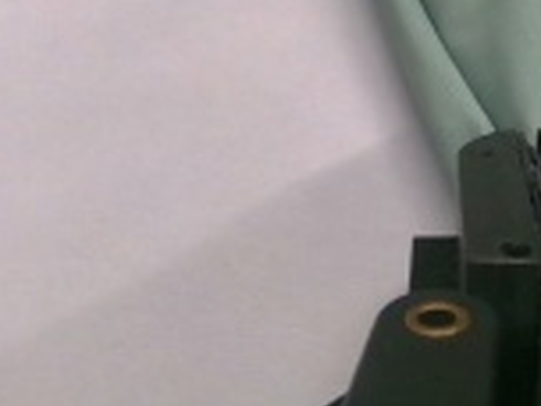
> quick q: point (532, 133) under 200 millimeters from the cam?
Yes.
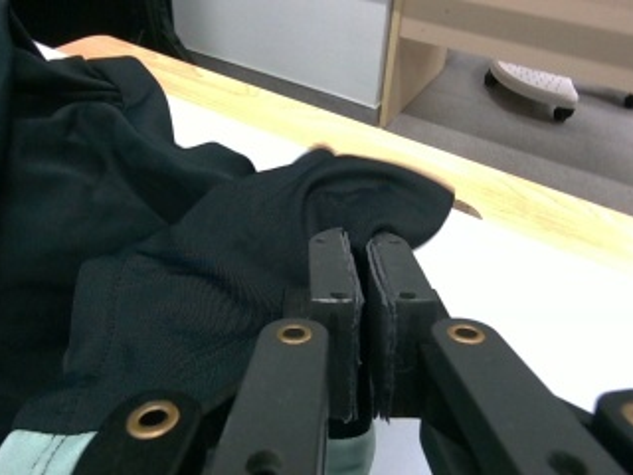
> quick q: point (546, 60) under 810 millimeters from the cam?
No.
